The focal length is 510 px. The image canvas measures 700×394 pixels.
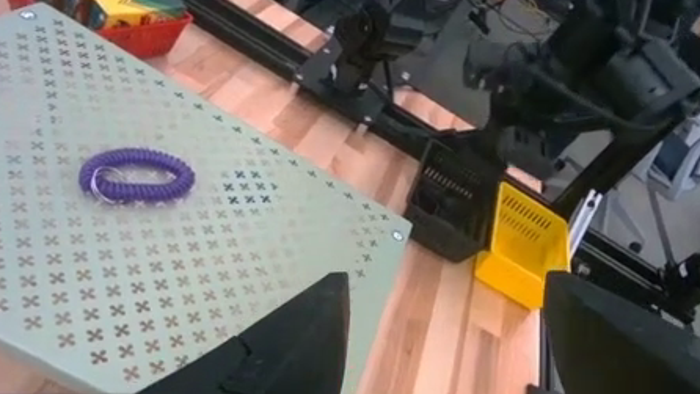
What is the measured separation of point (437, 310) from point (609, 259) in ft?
1.19

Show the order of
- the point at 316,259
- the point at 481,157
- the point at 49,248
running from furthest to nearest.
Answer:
the point at 481,157 > the point at 316,259 > the point at 49,248

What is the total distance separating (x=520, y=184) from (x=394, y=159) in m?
0.22

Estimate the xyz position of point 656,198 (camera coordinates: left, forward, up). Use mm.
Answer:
(-2044, 3170, -10)

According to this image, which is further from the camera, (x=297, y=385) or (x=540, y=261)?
(x=540, y=261)

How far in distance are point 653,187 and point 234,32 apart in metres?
2.16

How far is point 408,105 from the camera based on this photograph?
81.6cm

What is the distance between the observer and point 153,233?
30.1cm

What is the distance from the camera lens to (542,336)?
1.919 ft

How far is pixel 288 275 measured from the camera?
12.53 inches

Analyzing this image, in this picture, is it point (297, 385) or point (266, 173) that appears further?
point (266, 173)

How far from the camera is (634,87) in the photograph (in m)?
0.40

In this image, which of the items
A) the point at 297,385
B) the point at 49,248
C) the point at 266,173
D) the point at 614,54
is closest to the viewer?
the point at 297,385

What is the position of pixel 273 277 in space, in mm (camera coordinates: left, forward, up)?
(45, 313, -48)

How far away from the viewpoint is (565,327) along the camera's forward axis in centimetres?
9.0

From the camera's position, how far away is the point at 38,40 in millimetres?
367

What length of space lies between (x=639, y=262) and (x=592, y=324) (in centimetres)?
80.6

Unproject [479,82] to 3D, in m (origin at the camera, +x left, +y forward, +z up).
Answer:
(-0.124, 0.476, 0.109)

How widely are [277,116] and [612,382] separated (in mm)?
608

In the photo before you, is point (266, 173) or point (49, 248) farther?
point (266, 173)

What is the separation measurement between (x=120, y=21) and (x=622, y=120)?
0.49 metres

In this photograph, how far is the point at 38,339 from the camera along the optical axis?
0.24 meters

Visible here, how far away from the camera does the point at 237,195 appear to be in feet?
1.14
